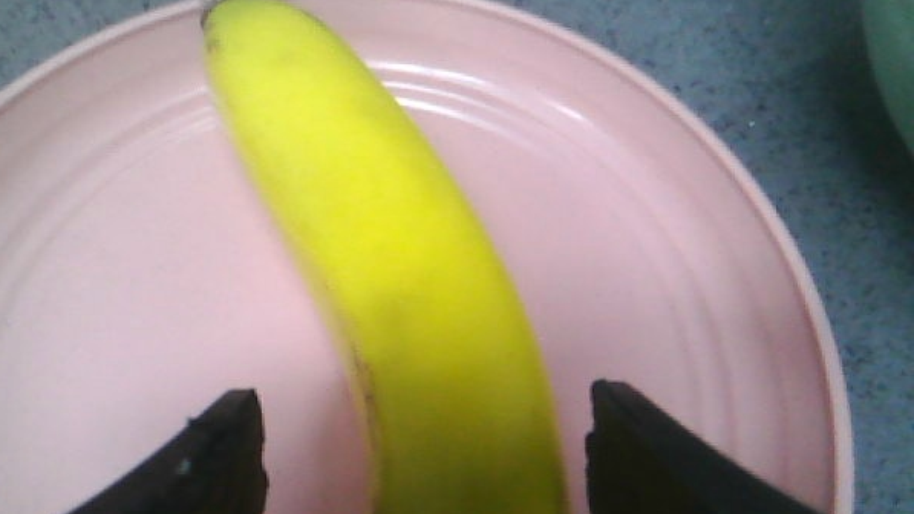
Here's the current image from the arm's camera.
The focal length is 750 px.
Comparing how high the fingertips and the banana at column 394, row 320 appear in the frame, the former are lower.
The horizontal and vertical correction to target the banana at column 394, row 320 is 0.5 cm left and 1.4 cm up.
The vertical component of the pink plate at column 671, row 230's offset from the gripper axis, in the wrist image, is 1.3 cm up.
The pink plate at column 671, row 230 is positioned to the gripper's right.
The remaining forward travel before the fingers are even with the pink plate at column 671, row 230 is 8.1 cm.
